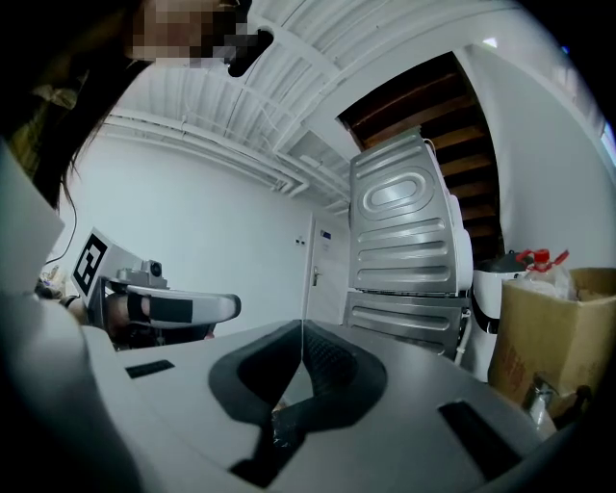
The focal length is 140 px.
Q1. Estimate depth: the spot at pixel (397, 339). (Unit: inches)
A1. about 17.9in

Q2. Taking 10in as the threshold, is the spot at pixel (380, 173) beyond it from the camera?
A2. yes

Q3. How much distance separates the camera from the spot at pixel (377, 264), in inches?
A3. about 23.6in

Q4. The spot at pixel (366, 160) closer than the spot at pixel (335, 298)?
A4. yes

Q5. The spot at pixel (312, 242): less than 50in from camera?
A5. no

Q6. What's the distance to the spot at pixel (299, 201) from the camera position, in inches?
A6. about 94.2in

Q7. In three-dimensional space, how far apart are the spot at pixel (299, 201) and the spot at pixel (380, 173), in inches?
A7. about 72.5in

